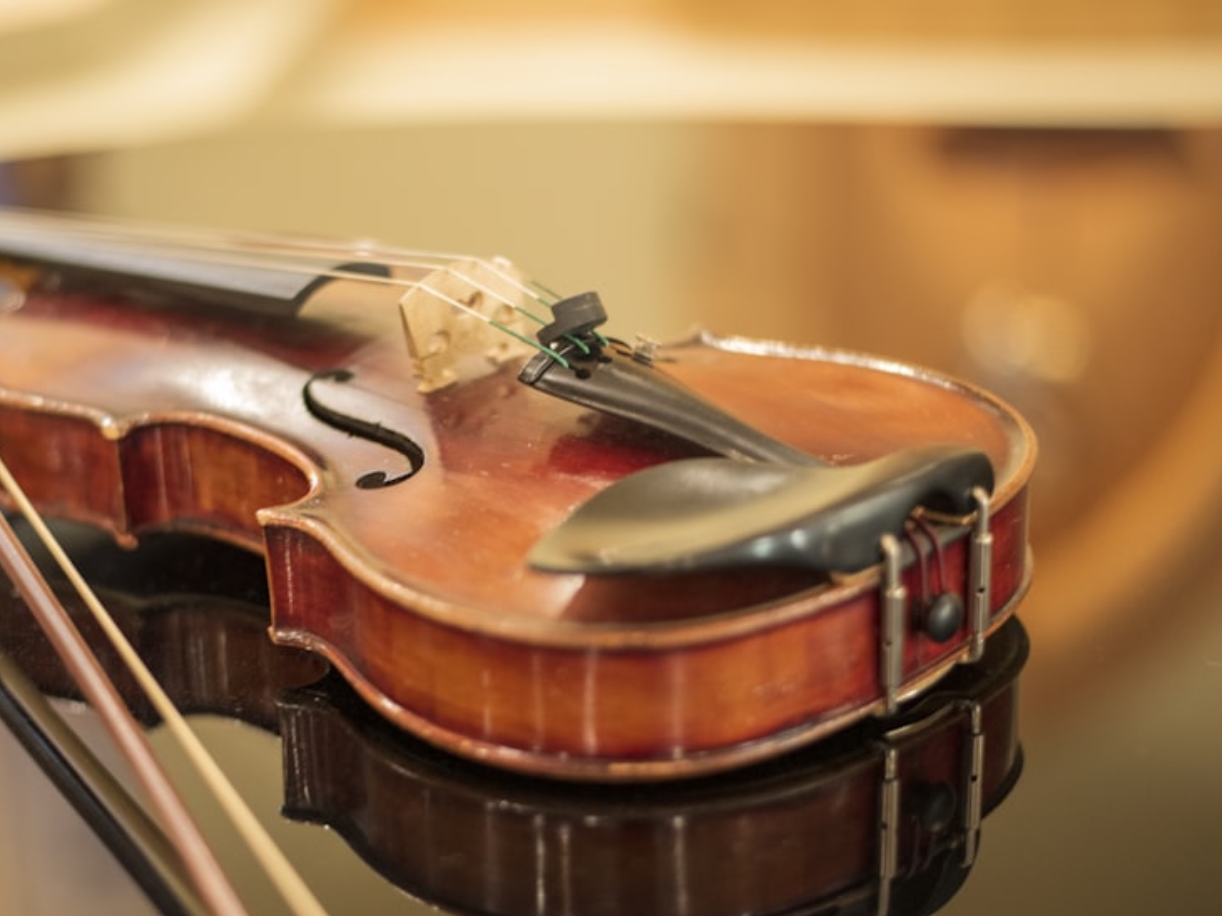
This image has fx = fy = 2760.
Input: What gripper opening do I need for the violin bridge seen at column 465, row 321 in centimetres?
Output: approx. 3.9 centimetres
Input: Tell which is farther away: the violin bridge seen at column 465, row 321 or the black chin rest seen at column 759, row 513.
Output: the violin bridge
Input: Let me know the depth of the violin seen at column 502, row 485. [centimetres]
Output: approx. 69.2 centimetres
